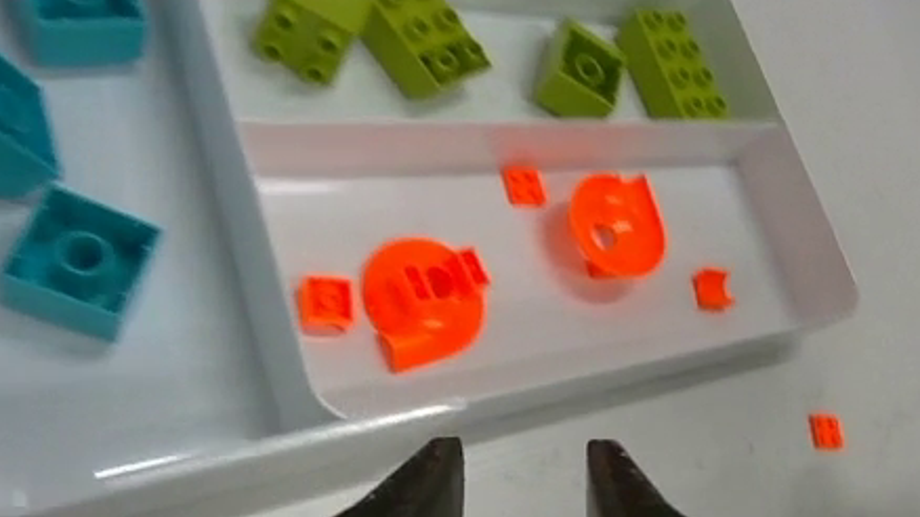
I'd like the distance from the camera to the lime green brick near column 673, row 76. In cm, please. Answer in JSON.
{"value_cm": 38.6}
